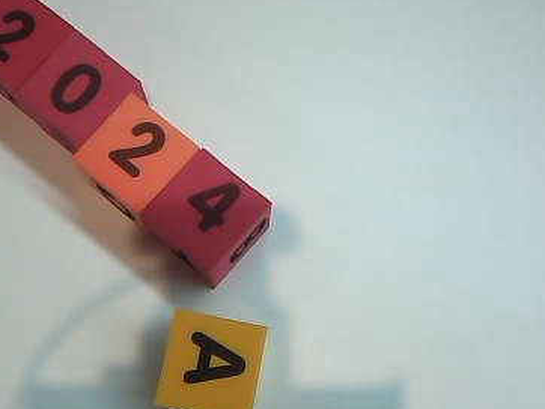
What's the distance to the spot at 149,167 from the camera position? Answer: 370 mm
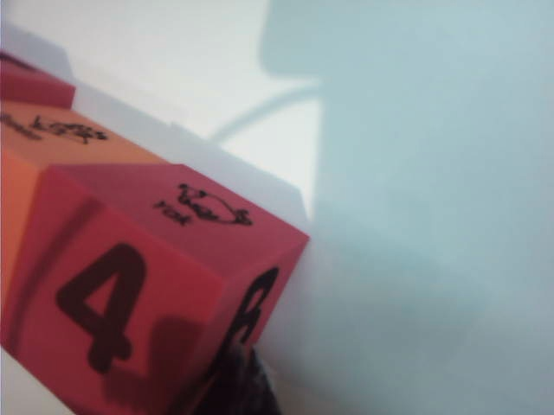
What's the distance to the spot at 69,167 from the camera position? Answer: 92 mm
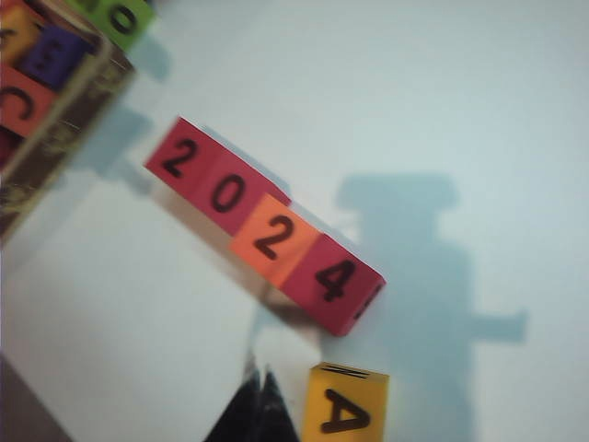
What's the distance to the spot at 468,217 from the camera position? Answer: 317 mm
